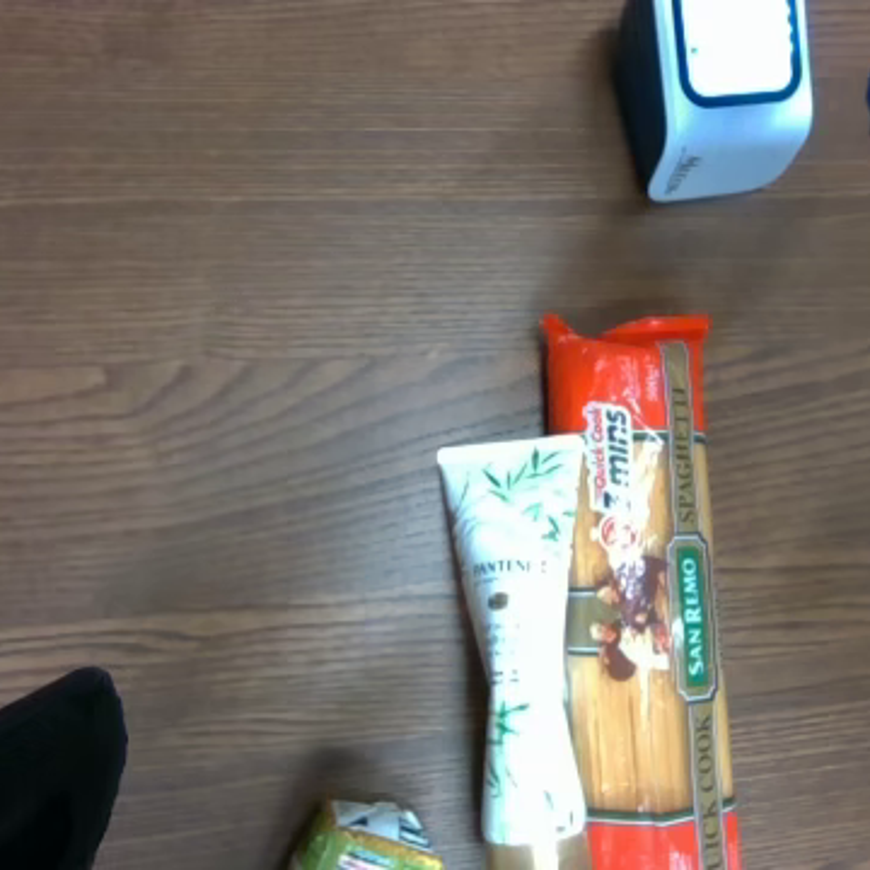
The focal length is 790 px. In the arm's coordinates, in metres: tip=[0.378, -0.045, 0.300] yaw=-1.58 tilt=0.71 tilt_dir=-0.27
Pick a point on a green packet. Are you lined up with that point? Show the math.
Green packet: at (366, 834)
Spot straight below the gripper: (386, 637)
Gap right in the image ≈ -0.008 m
Gap up in the image ≈ -0.081 m
Image right, in the arm's axes = (cos(yaw), sin(yaw)) = (cos(-1.58), sin(-1.58)) = (-0.009, -1.000)
Image up, in the arm's axes = (-sin(yaw), cos(yaw)) = (1.000, -0.009)
Move = gap right × image right + gap up × image up = -0.008 × (-0.009, -1.000) + (-0.081) × (1.000, -0.009) = (-0.081, 0.009) m
New position = tip + move = (0.378, -0.045) + (-0.081, 0.009) = (0.297, -0.036) m
Length of the move = √((-0.081)² + 0.009²) = 0.081 m
Lined up (within 0.02 m)? 0.081 ≥ 0.02, so no
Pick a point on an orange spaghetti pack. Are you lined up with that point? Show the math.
Orange spaghetti pack: at (624, 375)
Spot straight below the gripper: (386, 637)
Gap right in the image ≈ 0.111 m
Gap up in the image ≈ 0.130 m
Image right, in the arm's axes = (cos(yaw), sin(yaw)) = (cos(-1.58), sin(-1.58)) = (-0.009, -1.000)
Image up, in the arm's axes = (-sin(yaw), cos(yaw)) = (1.000, -0.009)
Move = gap right × image right + gap up × image up = 0.111 × (-0.009, -1.000) + 0.130 × (1.000, -0.009) = (0.129, -0.112) m
New position = tip + move = (0.378, -0.045) + (0.129, -0.112) = (0.507, -0.157) m
Length of the move = √(0.129² + (-0.112)²) = 0.171 m
Lined up (within 0.02 m)? 0.171 ≥ 0.02, so no
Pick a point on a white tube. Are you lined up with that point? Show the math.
White tube: at (511, 482)
Spot straight below the gripper: (386, 637)
Gap right in the image ≈ 0.055 m
Gap up in the image ≈ 0.076 m
Image right, in the arm's axes = (cos(yaw), sin(yaw)) = (cos(-1.58), sin(-1.58)) = (-0.009, -1.000)
Image up, in the arm's axes = (-sin(yaw), cos(yaw)) = (1.000, -0.009)
Move = gap right × image right + gap up × image up = 0.055 × (-0.009, -1.000) + 0.076 × (1.000, -0.009) = (0.076, -0.056) m
New position = tip + move = (0.378, -0.045) + (0.076, -0.056) = (0.454, -0.101) m
Length of the move = √(0.076² + (-0.056)²) = 0.094 m
Lined up (within 0.02 m)? 0.094 ≥ 0.02, so no
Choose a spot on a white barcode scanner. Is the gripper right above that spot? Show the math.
White barcode scanner: at (716, 97)
Spot straight below the gripper: (386, 637)
Gap right in the image ≈ 0.155 m
Gap up in the image ≈ 0.279 m
Image right, in the arm's axes = (cos(yaw), sin(yaw)) = (cos(-1.58), sin(-1.58)) = (-0.009, -1.000)
Image up, in the arm's axes = (-sin(yaw), cos(yaw)) = (1.000, -0.009)
Move = gap right × image right + gap up × image up = 0.155 × (-0.009, -1.000) + 0.279 × (1.000, -0.009) = (0.278, -0.158) m
New position = tip + move = (0.378, -0.045) + (0.278, -0.158) = (0.656, -0.203) m
Length of the move = √(0.278² + (-0.158)²) = 0.320 m
Lined up (within 0.02 m)? 0.320 ≥ 0.02, so no
